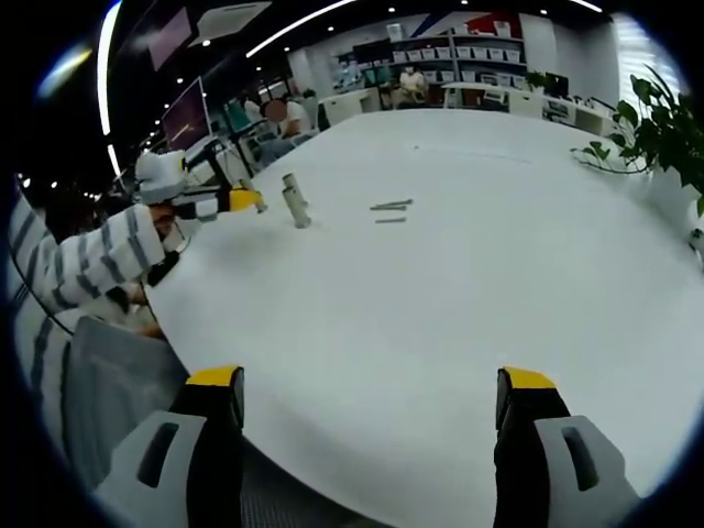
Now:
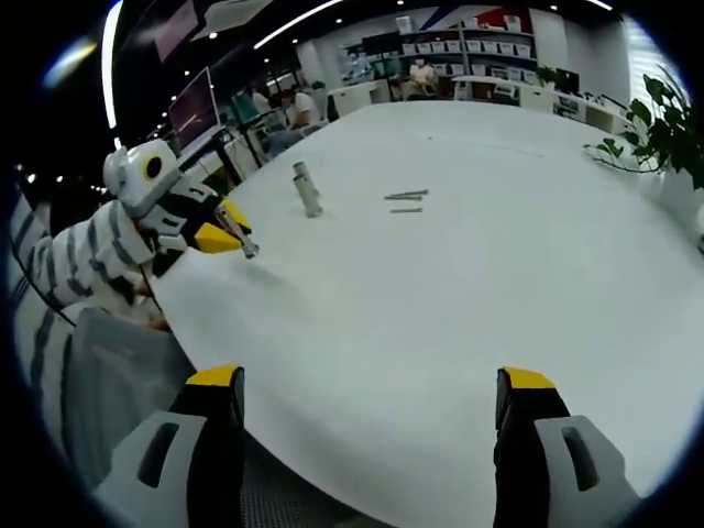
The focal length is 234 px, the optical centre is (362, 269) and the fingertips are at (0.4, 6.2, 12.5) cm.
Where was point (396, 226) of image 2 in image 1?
[384, 235]
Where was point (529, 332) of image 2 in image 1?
[520, 335]
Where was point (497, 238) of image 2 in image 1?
[482, 244]
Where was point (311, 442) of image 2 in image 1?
[307, 446]
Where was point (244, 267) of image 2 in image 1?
[237, 277]
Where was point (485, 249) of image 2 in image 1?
[469, 255]
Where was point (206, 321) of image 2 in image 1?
[201, 329]
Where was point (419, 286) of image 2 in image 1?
[404, 293]
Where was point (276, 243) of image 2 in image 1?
[267, 254]
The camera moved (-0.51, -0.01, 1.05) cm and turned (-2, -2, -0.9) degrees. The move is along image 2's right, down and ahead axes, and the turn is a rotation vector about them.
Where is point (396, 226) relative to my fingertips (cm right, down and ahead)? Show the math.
Same point in image 1: (384, 235)
Lens distortion: small
Corrected for the turn = (384, 235) rotated by (2, 2, 0.9) degrees = (393, 227)
Disparity in x = 393 - 396 = -3 px, too small to triangulate
Depth ≈ 27.3 cm
Right of the camera = (x - centre x) * depth / focal length = (396 - 362) * 27.3 / 234 = 4.0 cm
Down from the camera = (y - centre y) * depth / focal length = (226 - 269) * 27.3 / 234 = -5.0 cm
From the fingertips = (right, down, depth) - fingertips = (4.0, -5.0, 27.3) - (0.4, 6.2, 12.5) = (3.6, -11.2, 14.8) cm
Would closing now pinch that exact spot? no
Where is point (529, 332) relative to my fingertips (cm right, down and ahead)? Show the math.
Same point in image 1: (520, 335)
Lens distortion: too large to triangulate
Depth ≈ 14.9 cm
Right of the camera ≈ 13.5 cm
Down from the camera ≈ 5.2 cm
From the fingertips = (right, down, depth) - fingertips = (13.5, 5.2, 14.9) - (0.4, 6.2, 12.5) = (13.1, -1.0, 2.4) cm
Would closing now pinch that exact spot? no
